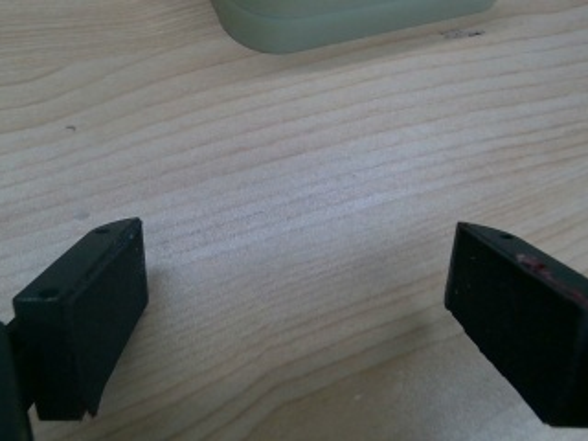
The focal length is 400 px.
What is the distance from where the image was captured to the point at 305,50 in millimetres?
145

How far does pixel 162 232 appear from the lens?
0.107 meters

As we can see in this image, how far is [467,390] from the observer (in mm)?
104

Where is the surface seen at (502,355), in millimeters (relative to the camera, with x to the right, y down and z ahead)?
(40, 26, 81)

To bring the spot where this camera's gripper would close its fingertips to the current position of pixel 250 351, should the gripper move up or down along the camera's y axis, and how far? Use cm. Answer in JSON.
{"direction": "down", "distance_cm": 2.6}

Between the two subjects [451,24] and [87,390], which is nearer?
[87,390]

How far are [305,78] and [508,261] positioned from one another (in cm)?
9.2

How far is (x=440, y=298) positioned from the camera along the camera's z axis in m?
0.113

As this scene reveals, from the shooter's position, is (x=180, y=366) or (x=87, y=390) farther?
(x=180, y=366)

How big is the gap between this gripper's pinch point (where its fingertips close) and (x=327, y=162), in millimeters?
30

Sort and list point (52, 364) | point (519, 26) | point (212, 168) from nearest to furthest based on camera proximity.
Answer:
point (52, 364), point (212, 168), point (519, 26)

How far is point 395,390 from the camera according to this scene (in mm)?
101

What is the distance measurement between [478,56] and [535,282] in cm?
11.8

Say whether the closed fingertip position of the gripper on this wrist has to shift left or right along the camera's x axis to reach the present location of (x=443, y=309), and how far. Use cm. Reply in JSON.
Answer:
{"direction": "right", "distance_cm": 4.1}

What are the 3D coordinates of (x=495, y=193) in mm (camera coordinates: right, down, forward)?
(63, -8, 132)

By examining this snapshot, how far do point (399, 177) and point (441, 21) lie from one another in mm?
79

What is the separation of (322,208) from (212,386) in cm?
5.7

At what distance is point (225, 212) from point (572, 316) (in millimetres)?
80

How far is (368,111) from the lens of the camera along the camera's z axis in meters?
0.138

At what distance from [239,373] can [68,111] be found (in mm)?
94

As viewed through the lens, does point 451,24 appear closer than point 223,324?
No

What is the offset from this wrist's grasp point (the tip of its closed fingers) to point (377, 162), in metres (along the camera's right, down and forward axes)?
(0.027, -0.025, 0.016)

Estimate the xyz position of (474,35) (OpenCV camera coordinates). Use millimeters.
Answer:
(71, -73, 164)

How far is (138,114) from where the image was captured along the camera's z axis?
12.1 cm

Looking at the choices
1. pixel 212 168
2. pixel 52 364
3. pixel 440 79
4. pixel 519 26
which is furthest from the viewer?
pixel 519 26

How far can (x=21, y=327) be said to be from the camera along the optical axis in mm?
57

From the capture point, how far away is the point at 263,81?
0.136m
